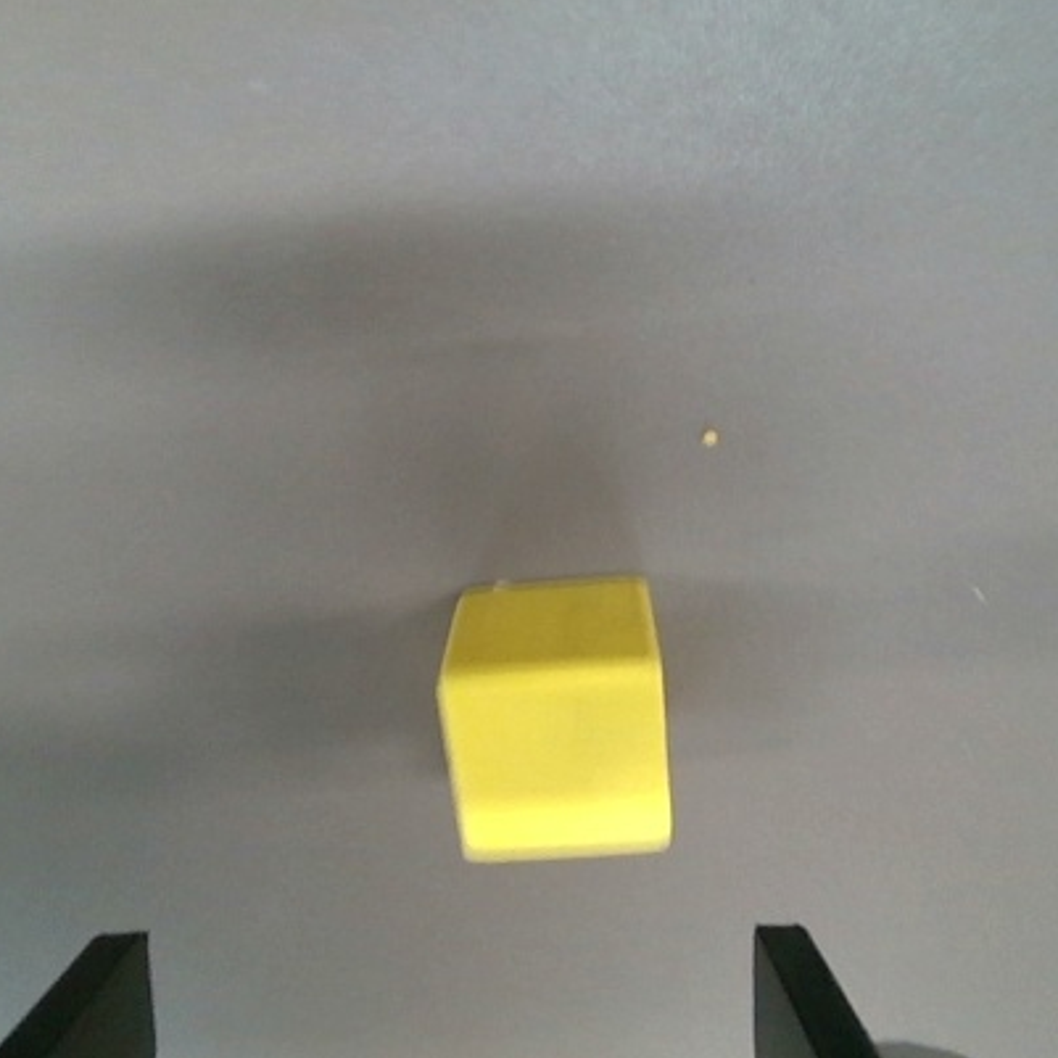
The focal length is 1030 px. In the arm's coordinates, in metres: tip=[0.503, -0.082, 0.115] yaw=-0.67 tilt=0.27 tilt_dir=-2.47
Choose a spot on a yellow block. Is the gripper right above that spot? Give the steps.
Yellow block: at (552, 713)
Going straight down, the gripper lands at: (488, 726)
Gap right in the picture ≈ 0.014 m
Gap up in the picture ≈ 0.003 m
Picture right, in the arm's axes = (cos(yaw), sin(yaw)) = (cos(-0.67), sin(-0.67)) = (0.784, -0.621)
Picture up, in the arm's axes = (-sin(yaw), cos(yaw)) = (0.621, 0.784)
Move = gap right * picture right + gap up * picture up = 0.014 * (0.784, -0.621) + 0.003 * (0.621, 0.784) = (0.013, -0.006) m
New position = tip + move = (0.503, -0.082) + (0.013, -0.006) = (0.516, -0.088) m
Distance to move = sqrt(0.013^2 + (-0.006)^2) = 0.014 m
Lined up (within 0.02 m)? 0.014 < 0.02, so yes
